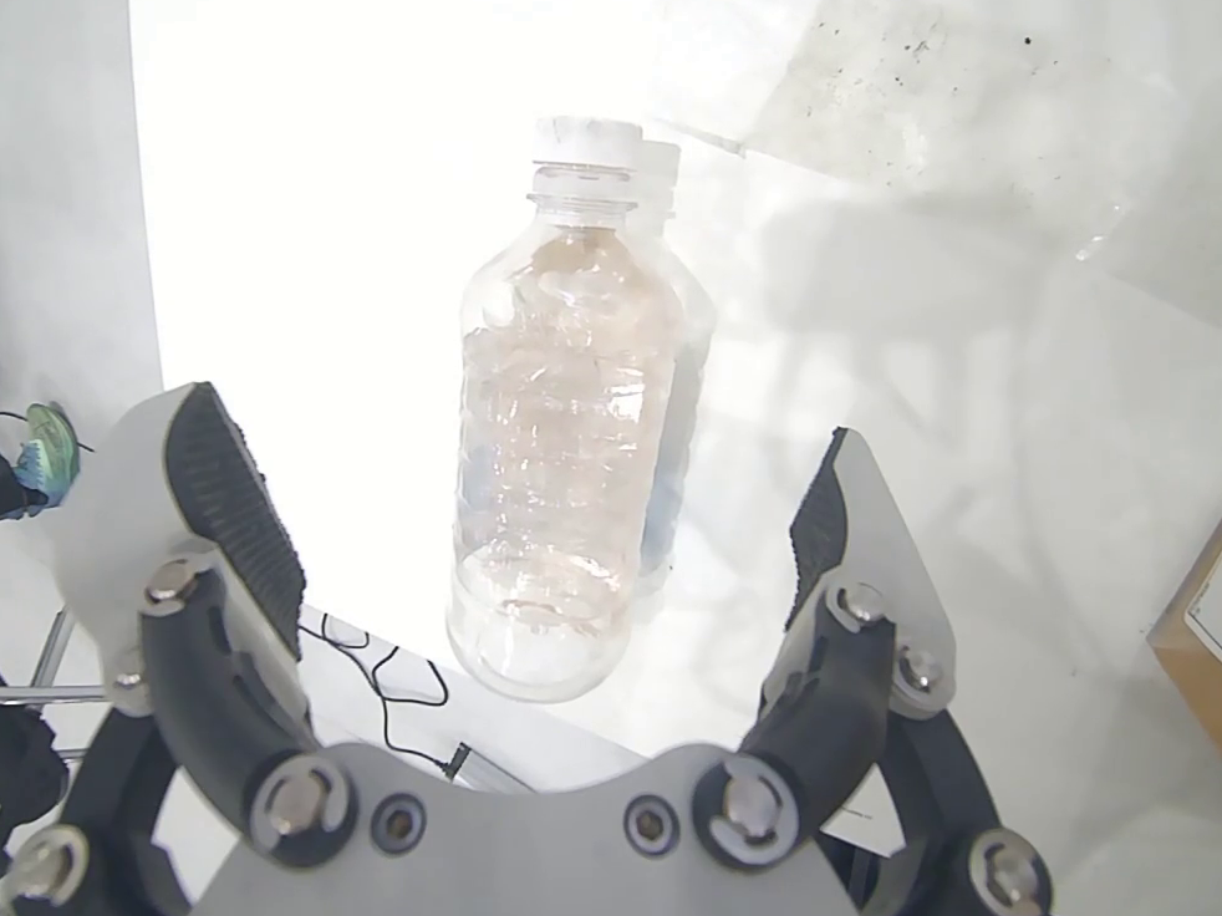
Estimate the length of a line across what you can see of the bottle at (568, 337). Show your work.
Real size: about 17.3 cm
Edge pixels: (524, 699), (596, 119)
Apparent size = sqrt((596 - 524)^2 + (699 - 119)^2) = 584 px
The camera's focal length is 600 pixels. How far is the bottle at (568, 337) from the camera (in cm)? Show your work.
Depth = focal length * real size / apparent size = 600 * 17.3 / 584 = 17.8 cm
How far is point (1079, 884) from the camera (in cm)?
20.4
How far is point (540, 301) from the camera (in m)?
0.167
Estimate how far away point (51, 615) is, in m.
1.738
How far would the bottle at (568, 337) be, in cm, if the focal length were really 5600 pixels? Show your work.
Depth = focal length * real size / apparent size = 5600 * 17.3 / 584 = 165.9 cm
